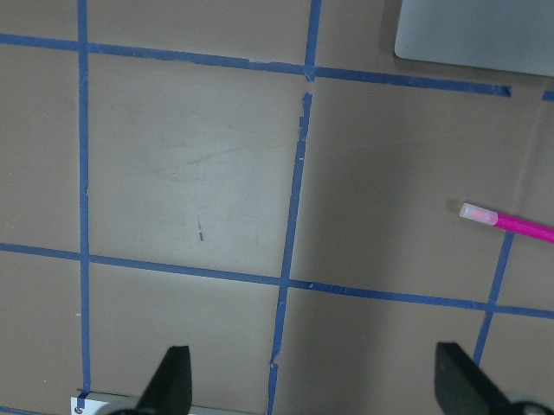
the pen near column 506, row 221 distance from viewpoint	42.6 cm
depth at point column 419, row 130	41.9 cm
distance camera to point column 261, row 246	46.4 cm
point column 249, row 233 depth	46.1 cm
